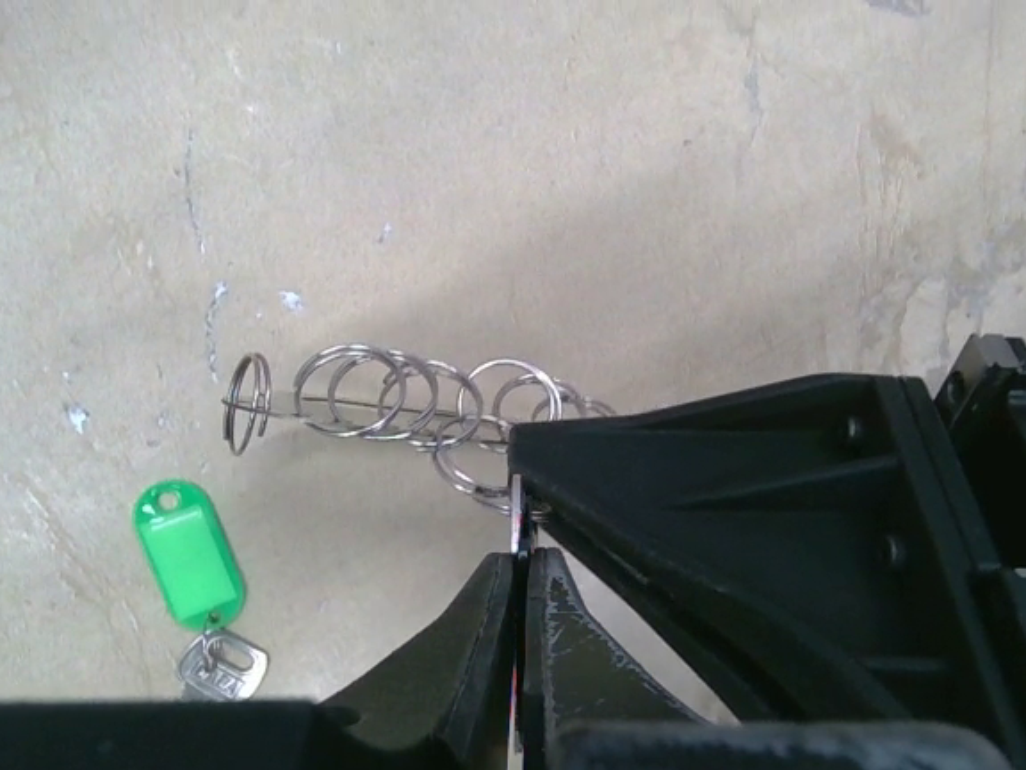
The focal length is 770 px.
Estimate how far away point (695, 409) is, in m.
0.17
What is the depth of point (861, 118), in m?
0.31
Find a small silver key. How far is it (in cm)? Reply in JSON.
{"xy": [223, 663], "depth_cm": 24.0}
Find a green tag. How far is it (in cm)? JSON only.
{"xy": [175, 517], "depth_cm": 23.3}
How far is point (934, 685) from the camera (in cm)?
12.2
